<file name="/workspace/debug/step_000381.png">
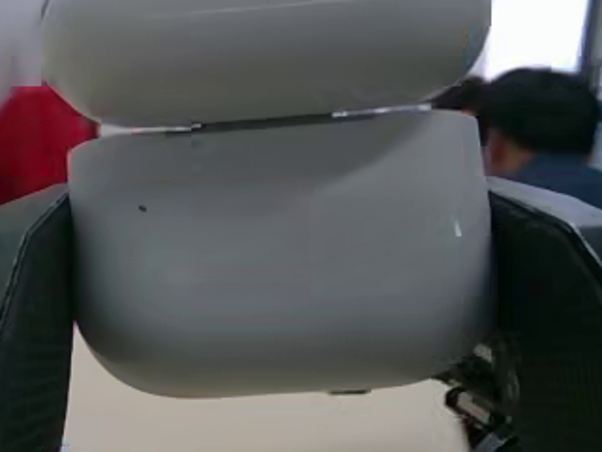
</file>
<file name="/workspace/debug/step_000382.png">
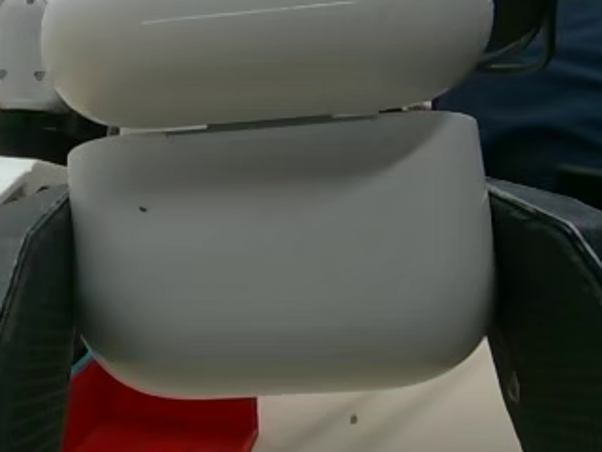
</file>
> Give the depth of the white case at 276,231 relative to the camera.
approximately 87 mm
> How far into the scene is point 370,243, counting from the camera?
approximately 87 mm
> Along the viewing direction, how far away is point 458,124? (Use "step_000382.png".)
approximately 91 mm
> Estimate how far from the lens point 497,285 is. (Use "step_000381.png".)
approximately 94 mm
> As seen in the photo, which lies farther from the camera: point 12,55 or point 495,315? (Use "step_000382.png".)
point 12,55
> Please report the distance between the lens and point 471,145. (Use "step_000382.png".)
approximately 92 mm
